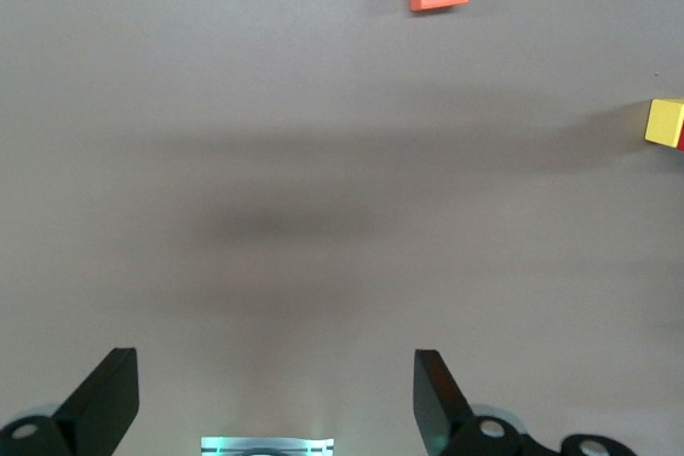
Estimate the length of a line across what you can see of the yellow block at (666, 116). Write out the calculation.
Real size ≈ 5.2 cm
Endpoints: (659, 143), (671, 99)
Size in the image = sqrt((671 - 659)^2 + (143 - 99)^2) = 46 px
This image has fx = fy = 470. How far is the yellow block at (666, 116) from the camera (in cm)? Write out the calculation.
Distance = focal length * real size / size in the image = 470 * 5.2 / 46 = 53.1 cm
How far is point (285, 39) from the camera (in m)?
0.525
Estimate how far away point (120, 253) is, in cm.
59.9
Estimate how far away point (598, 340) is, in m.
0.658
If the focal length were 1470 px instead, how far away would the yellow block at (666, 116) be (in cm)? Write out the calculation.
Distance = focal length * real size / size in the image = 1470 * 5.2 / 46 = 166.2 cm
